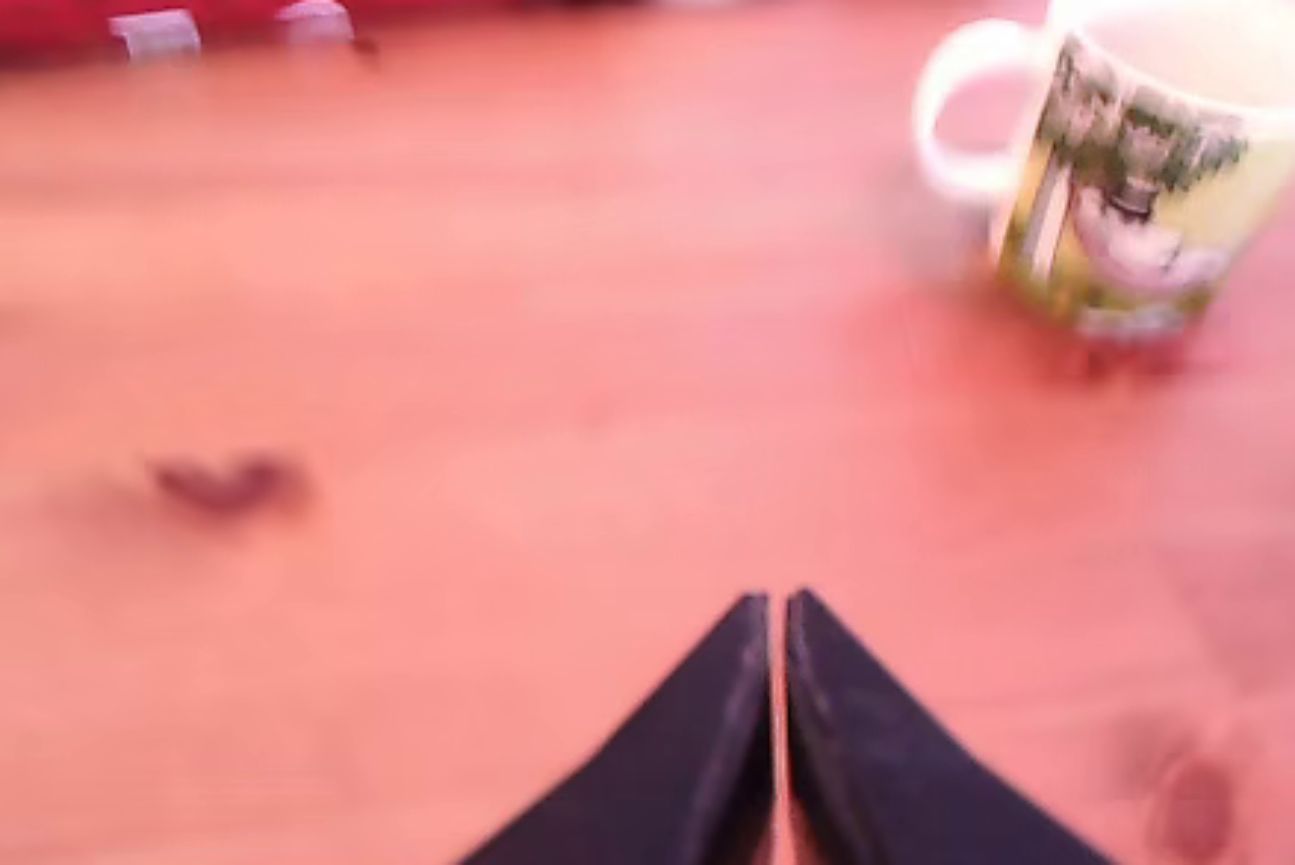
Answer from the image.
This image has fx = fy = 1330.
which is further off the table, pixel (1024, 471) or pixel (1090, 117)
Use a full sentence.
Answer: Of pixel (1024, 471) and pixel (1090, 117), pixel (1090, 117) is higher.
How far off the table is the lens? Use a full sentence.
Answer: The camera is 25 cm above the table.
